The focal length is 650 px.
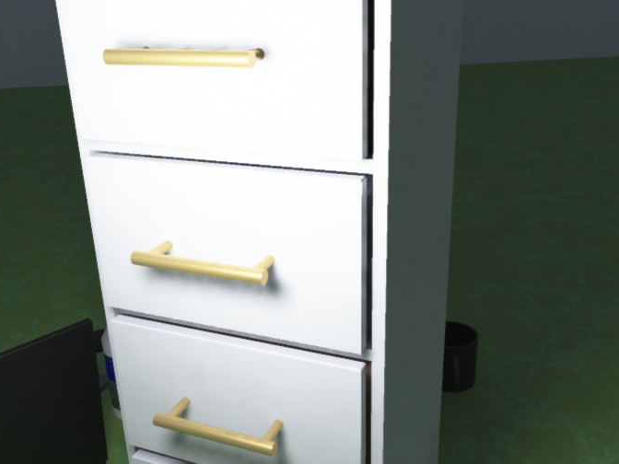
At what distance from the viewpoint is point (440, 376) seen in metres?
0.75

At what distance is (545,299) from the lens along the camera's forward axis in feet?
3.95

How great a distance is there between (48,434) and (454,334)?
0.58 m

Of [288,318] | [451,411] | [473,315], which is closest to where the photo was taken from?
[288,318]

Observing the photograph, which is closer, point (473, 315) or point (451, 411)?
point (451, 411)

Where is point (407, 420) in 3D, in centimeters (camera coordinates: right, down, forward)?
(9.0, 17.3, 59.4)

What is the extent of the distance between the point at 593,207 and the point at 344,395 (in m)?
1.39

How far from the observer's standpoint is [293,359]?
1.647 ft

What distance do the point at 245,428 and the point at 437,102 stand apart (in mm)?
324

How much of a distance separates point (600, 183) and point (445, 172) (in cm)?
142.3

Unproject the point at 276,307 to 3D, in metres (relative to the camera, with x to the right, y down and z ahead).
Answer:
(-0.025, 0.057, 0.491)

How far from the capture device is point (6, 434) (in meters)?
0.69

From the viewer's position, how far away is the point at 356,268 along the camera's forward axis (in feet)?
1.49

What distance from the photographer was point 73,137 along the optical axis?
262.9cm

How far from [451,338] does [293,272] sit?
0.58 meters

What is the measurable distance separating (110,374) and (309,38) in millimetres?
632

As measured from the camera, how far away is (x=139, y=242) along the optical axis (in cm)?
52.1

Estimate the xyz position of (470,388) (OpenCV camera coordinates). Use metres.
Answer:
(0.236, 0.229, 0.949)

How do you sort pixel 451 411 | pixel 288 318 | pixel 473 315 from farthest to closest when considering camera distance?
pixel 473 315 → pixel 451 411 → pixel 288 318

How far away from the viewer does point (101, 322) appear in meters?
1.17

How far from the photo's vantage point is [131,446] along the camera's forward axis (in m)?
0.63

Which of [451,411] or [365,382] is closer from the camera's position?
[365,382]
